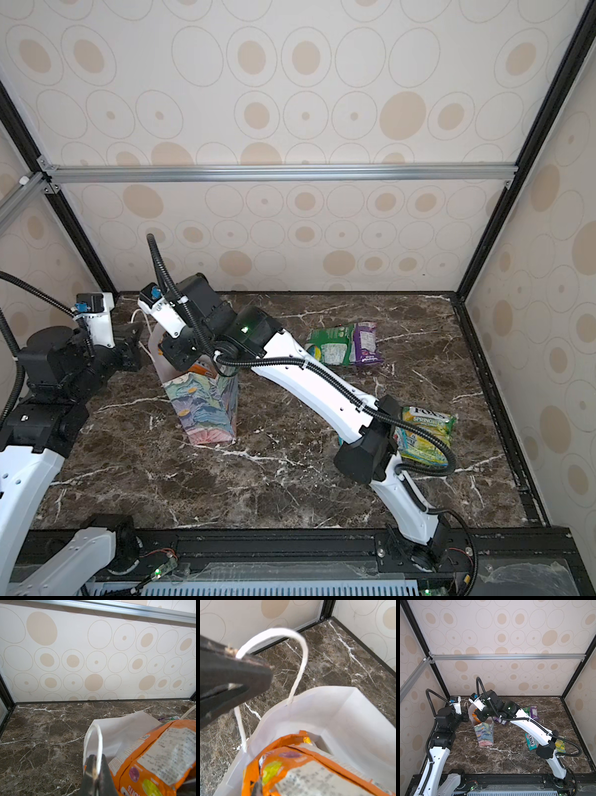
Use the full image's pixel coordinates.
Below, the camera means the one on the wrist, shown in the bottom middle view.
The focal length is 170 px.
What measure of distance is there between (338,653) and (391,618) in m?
0.158

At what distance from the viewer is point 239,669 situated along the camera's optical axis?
80 mm

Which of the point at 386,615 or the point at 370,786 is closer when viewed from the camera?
the point at 370,786

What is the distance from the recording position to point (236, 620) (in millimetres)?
465

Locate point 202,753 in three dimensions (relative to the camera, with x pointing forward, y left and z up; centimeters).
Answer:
(38.1, 23.7, -12.9)

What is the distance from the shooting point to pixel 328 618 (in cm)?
66.5

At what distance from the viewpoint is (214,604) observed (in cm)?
39.2

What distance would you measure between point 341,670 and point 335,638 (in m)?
0.124

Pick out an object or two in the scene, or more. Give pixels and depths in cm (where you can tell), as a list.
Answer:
- paper bag [389, 732]: 18.7 cm
- orange packet [337, 795]

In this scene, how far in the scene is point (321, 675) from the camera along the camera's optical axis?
526 millimetres

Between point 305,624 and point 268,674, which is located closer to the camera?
point 268,674

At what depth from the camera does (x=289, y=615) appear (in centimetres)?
58.9

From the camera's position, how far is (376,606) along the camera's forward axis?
537 millimetres

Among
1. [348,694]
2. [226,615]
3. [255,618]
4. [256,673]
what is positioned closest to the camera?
[256,673]

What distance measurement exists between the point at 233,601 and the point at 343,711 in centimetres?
40.1

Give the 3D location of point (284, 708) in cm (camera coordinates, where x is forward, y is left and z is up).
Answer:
(17.8, 1.6, -1.0)

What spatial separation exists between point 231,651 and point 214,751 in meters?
0.380

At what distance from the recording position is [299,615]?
62.2cm
